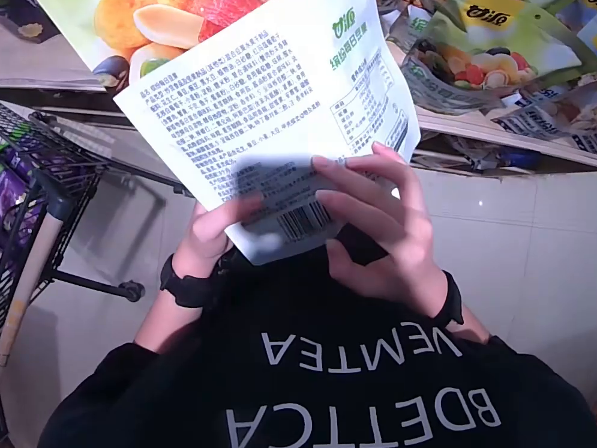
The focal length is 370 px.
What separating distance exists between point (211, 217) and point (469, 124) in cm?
54.5

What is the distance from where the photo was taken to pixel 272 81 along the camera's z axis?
21.5 cm

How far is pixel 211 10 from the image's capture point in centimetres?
17.8

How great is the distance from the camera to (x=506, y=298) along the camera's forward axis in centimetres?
151.4

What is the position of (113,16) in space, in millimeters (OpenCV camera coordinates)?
(-103, -116, 164)

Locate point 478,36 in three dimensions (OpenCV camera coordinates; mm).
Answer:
(205, -194, 332)

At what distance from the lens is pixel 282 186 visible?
0.895 feet

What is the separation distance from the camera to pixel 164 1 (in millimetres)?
167

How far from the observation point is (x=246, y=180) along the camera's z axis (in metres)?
0.263

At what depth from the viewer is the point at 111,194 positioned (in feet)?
4.455

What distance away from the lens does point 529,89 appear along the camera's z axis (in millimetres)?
430

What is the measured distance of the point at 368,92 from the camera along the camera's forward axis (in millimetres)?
262

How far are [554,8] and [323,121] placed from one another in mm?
404

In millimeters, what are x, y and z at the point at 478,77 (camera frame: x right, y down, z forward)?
(241, -178, 411)
